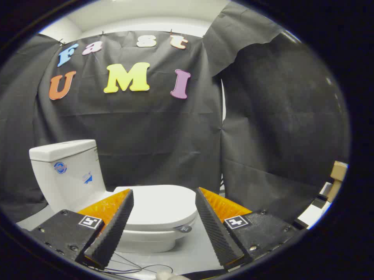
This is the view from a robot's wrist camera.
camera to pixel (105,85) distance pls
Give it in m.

0.773 m.

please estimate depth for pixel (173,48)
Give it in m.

0.886 m.

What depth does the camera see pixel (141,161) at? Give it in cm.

98.6 cm.

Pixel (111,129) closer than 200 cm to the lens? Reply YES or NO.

YES.

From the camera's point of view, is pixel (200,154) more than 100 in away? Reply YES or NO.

NO.

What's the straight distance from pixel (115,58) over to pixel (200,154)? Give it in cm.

126.2 cm.

